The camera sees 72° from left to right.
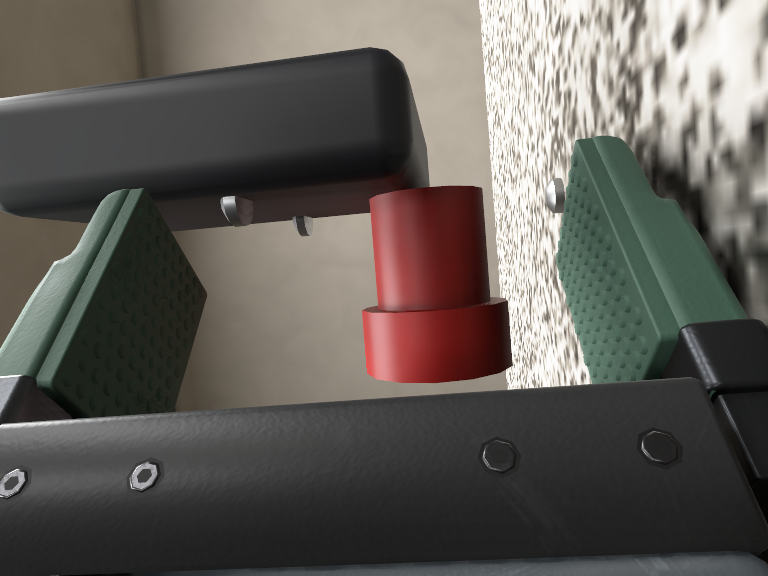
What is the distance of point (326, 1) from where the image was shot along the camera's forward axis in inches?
140.39

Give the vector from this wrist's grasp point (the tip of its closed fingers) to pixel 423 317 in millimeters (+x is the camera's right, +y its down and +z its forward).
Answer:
(15, 23, 10)

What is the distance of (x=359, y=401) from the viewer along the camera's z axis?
0.069 metres

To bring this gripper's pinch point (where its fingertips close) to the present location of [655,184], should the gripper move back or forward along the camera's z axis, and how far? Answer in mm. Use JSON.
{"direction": "back", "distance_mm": 19}

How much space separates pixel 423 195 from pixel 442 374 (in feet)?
0.158

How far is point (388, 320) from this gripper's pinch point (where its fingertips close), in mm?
29

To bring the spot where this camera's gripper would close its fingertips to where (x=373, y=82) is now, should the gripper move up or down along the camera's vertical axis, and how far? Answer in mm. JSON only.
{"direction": "up", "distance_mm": 30}

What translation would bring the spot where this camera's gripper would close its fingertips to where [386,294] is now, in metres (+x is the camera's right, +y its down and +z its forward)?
(0.005, 0.017, 0.022)

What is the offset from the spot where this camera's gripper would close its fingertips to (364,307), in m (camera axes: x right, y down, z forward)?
(-0.129, 0.149, 3.514)

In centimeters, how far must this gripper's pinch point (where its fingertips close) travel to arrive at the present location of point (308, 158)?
2.2

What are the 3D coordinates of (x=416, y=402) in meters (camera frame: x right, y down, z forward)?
(0.004, 0.015, 0.068)

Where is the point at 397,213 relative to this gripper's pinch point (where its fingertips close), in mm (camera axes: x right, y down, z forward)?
(8, -5, 16)

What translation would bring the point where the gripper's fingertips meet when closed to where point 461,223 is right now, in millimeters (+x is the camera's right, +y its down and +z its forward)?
(26, -3, 15)

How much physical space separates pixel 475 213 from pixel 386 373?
0.051m

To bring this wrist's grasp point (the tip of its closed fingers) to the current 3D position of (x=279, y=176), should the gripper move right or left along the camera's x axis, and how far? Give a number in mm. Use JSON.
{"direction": "left", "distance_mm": 19}

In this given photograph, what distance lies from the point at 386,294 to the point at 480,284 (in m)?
0.027

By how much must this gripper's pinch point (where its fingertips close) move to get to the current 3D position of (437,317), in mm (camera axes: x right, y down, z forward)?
(19, 23, 9)

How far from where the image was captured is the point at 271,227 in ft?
12.145

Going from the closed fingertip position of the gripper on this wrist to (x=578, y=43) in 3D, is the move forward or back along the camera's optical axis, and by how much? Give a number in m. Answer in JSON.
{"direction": "forward", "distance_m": 0.034}

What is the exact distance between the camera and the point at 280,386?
3.756 meters
